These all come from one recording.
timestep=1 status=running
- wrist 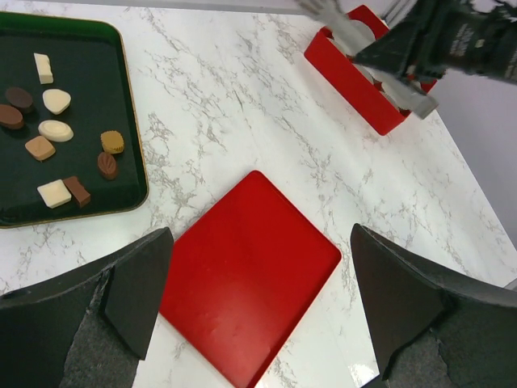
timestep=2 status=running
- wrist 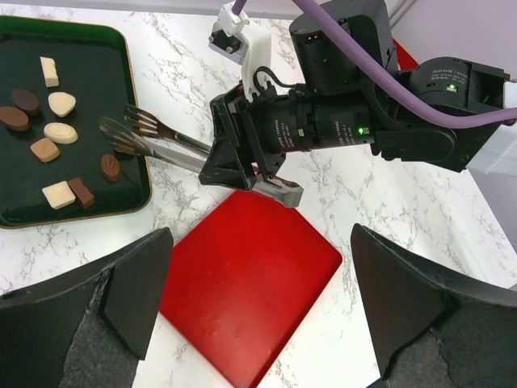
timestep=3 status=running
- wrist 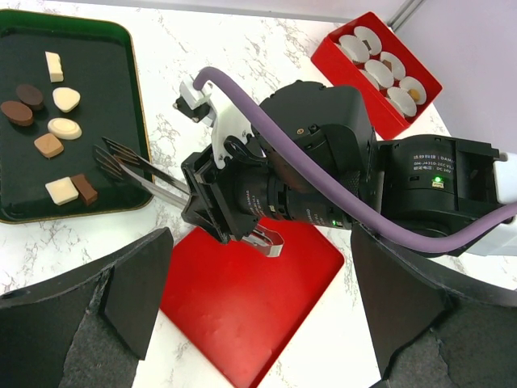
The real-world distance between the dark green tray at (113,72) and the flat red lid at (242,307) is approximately 399 mm.
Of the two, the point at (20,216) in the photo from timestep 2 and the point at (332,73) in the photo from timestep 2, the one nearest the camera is the point at (332,73) in the photo from timestep 2.
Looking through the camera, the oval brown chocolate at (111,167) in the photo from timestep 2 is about 417 mm away.
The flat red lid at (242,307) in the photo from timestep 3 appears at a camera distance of 425 mm.
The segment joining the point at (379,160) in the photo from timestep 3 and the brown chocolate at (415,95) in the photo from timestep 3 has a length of 597 mm.
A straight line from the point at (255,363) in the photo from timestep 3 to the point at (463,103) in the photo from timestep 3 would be 769 mm long.
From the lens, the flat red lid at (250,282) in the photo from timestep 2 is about 444 mm away.
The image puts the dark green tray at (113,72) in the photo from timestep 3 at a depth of 483 mm.
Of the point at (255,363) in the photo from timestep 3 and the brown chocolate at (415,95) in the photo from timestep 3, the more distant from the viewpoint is the brown chocolate at (415,95) in the photo from timestep 3.
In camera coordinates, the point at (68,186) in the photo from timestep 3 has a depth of 381 mm.
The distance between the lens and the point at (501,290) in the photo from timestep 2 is 76 mm.
